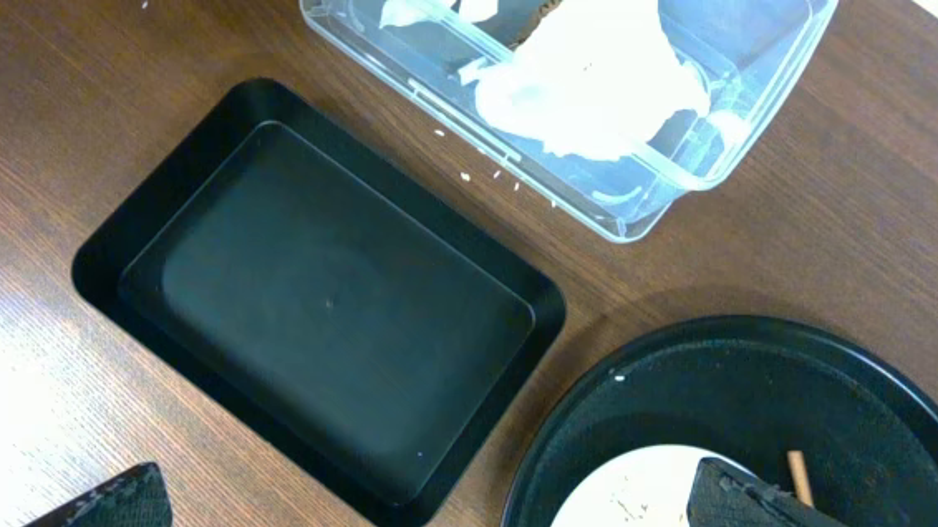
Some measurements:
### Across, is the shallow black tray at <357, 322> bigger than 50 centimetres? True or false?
false

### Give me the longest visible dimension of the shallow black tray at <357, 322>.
27.9 centimetres

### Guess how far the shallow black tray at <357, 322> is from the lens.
37.4 centimetres

